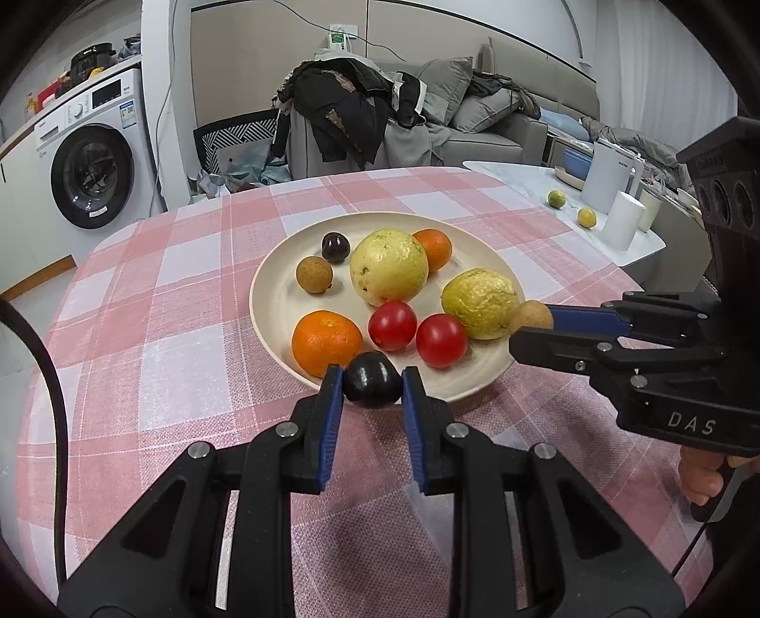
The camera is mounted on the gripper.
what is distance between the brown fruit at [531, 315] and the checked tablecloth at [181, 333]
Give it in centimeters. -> It's about 23 cm.
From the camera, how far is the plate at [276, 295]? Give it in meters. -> The depth is 0.21 m.
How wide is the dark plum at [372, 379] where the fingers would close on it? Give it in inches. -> 1 in or so.
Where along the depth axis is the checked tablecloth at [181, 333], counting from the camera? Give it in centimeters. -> About 19 cm.
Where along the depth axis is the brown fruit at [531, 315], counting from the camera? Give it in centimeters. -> About 13 cm from the camera.
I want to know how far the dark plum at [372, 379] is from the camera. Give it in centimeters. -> It's roughly 11 cm from the lens.
